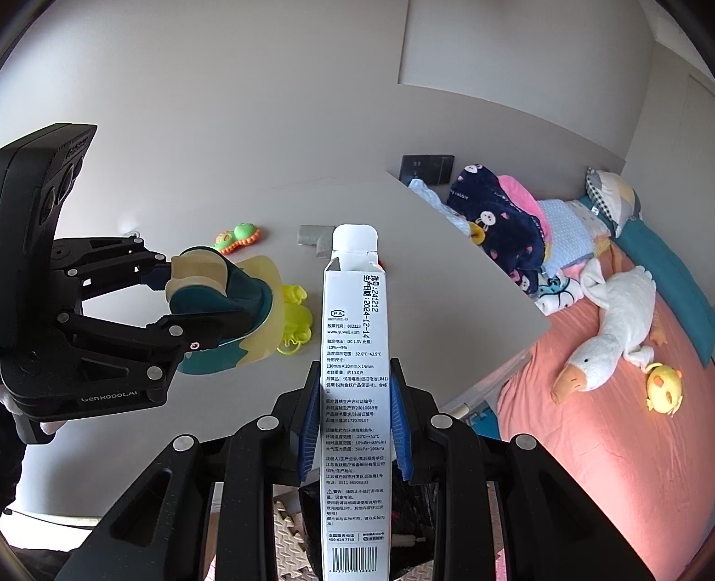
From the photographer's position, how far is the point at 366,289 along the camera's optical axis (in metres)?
0.12

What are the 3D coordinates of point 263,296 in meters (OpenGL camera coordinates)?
(-0.056, -0.003, -0.164)

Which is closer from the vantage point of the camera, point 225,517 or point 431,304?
point 225,517

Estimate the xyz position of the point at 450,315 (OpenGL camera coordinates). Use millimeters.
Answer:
(119, -32, -347)

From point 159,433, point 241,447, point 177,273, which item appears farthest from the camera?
point 159,433

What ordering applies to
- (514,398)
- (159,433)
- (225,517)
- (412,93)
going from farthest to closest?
(514,398)
(412,93)
(159,433)
(225,517)

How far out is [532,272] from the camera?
595 millimetres

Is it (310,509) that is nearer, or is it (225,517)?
(225,517)

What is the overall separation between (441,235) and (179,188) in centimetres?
49.4

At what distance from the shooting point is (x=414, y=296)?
36.3cm

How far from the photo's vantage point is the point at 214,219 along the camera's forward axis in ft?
1.48

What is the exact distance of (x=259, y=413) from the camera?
243mm

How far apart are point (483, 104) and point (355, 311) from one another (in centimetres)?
78.5

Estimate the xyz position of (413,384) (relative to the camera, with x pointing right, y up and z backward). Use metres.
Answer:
(0.058, -0.098, -0.279)

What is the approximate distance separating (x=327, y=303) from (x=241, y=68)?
1.565ft

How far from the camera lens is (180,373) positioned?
25.8cm

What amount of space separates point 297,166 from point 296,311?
0.37 meters

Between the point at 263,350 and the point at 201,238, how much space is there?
1.163 feet

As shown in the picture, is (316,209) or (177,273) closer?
(177,273)

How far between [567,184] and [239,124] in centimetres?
151.8

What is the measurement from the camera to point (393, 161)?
625mm

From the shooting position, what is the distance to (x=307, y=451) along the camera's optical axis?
0.247 ft

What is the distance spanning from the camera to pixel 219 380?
26.1 centimetres
